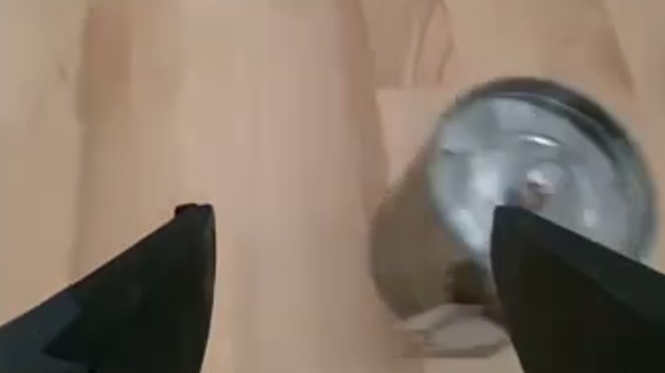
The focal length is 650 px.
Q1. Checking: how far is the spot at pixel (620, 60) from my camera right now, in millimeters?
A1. 351 mm

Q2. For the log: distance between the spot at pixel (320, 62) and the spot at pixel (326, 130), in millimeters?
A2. 38 mm

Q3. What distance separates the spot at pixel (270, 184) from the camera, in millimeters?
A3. 295 mm

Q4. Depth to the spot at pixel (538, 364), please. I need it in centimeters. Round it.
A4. 10 cm

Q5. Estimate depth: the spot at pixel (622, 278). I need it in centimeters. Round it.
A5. 8 cm

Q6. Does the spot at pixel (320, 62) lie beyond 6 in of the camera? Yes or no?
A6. yes

